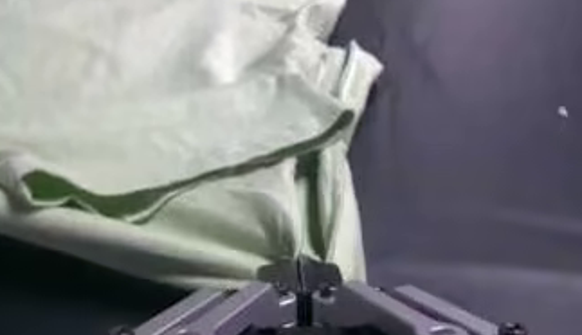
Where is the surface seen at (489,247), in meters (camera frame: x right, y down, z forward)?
(0.094, 0.038, 0.290)

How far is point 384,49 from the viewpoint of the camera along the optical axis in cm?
42.3

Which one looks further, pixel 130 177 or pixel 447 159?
pixel 447 159

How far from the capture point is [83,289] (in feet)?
0.86

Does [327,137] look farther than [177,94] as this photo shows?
No

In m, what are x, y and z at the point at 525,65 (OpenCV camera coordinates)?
(0.163, -0.071, 0.415)

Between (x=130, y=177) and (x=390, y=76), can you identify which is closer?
(x=130, y=177)

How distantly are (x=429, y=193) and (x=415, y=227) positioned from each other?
1.05 inches

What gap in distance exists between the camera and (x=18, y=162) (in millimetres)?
259

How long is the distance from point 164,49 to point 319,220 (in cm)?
16.9

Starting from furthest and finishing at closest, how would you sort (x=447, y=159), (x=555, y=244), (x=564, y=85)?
(x=564, y=85) > (x=447, y=159) > (x=555, y=244)

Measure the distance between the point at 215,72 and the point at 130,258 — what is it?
0.14 meters

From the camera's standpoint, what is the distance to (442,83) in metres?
0.39

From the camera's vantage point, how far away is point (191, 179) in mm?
275

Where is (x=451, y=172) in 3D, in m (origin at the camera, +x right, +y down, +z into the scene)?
(0.088, 0.002, 0.330)

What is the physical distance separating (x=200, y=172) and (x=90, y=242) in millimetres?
59

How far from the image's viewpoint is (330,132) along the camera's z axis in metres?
0.30

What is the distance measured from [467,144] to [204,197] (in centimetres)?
16.4

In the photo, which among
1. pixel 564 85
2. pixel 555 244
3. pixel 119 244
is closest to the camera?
pixel 119 244

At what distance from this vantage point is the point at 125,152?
0.29 m

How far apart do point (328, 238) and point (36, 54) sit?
22.8 centimetres

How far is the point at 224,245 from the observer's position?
0.27 metres

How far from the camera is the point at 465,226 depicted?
300 mm
